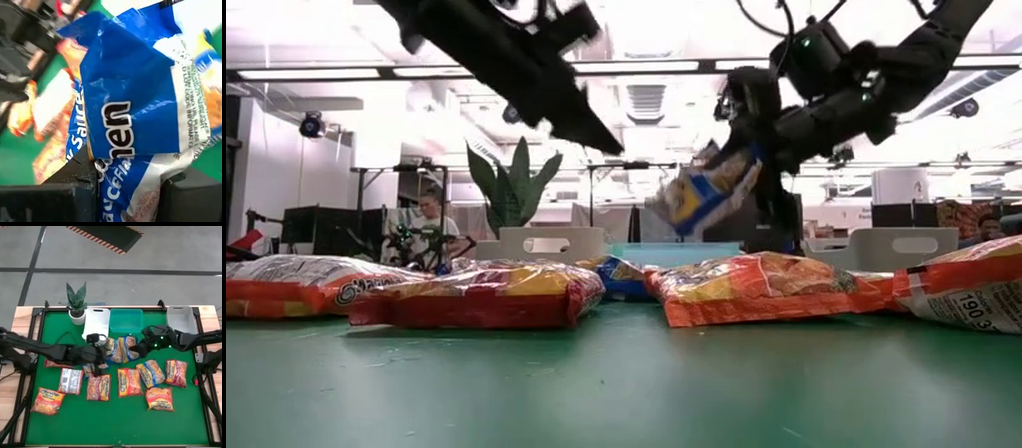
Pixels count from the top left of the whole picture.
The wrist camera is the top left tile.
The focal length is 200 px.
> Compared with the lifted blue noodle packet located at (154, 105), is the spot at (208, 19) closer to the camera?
no
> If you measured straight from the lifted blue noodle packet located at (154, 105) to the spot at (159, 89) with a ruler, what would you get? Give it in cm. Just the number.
0.5
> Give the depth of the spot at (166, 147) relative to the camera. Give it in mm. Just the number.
65
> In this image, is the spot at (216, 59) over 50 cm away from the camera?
no
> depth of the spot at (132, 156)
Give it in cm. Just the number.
6.8
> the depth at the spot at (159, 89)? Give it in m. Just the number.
0.063
